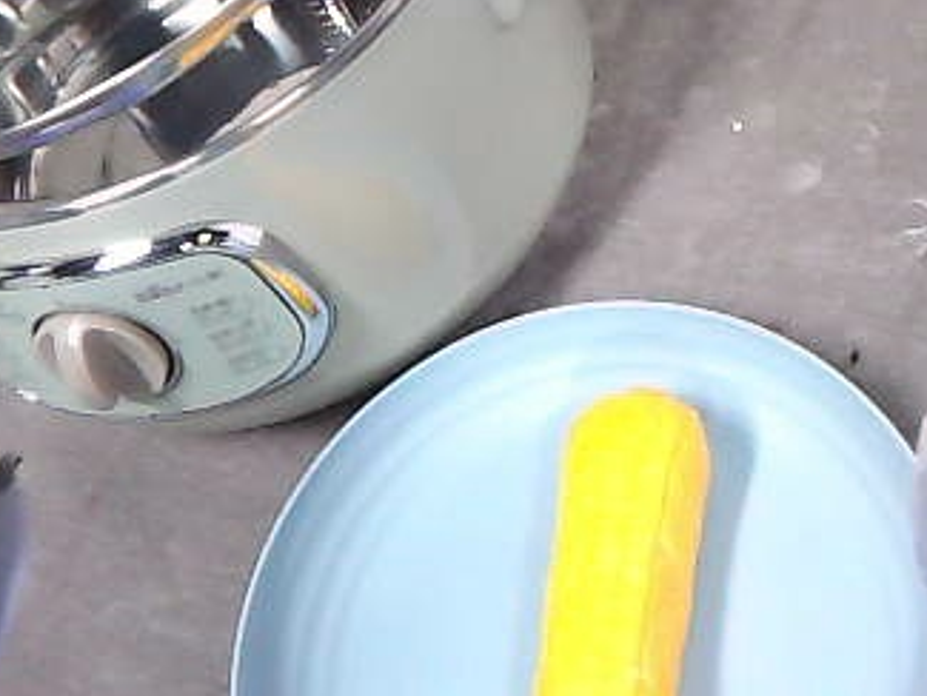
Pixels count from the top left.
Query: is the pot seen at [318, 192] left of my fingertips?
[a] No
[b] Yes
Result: b
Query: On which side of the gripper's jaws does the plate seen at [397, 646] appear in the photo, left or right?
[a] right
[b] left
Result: b
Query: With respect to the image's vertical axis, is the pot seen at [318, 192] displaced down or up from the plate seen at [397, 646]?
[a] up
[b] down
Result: a
